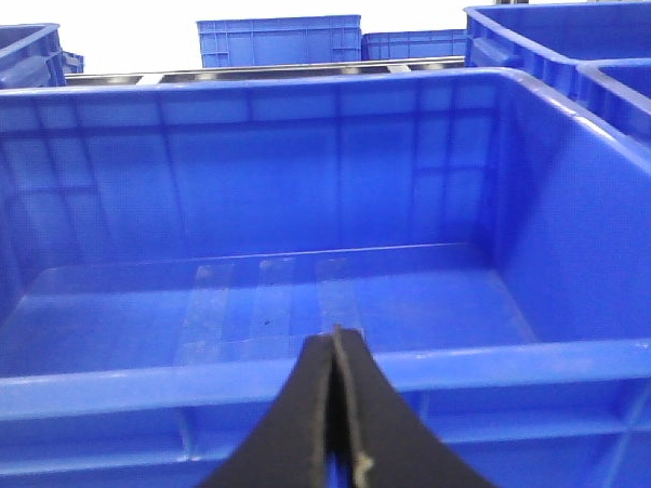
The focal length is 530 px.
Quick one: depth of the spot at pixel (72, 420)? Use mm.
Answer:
148 mm
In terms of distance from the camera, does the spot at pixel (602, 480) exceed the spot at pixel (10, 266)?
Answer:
No
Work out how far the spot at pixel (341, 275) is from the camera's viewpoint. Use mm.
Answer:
439 mm
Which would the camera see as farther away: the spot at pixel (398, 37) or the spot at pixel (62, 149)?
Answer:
The spot at pixel (398, 37)
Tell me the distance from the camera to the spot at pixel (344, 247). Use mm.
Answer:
466 mm
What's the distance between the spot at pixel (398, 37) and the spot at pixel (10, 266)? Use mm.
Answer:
1042 mm
